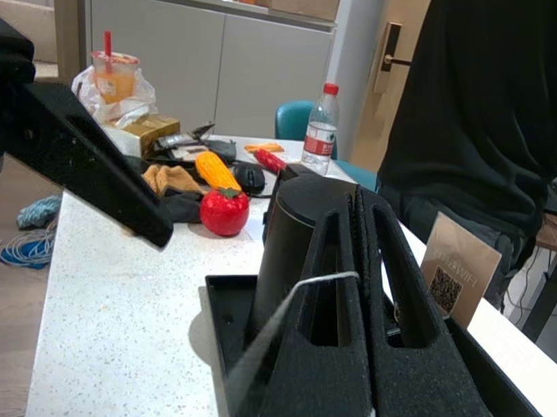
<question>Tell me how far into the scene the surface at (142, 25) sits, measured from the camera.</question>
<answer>Maybe 192.6 cm.</answer>
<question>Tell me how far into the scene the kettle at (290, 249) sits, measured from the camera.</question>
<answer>Maybe 41.0 cm.</answer>
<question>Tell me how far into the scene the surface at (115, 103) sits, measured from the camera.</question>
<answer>Maybe 94.6 cm.</answer>
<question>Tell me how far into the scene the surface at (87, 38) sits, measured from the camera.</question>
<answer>Maybe 189.4 cm.</answer>
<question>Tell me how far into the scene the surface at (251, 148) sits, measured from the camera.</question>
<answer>Maybe 110.9 cm.</answer>
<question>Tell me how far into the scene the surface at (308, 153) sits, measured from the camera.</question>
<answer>Maybe 99.7 cm.</answer>
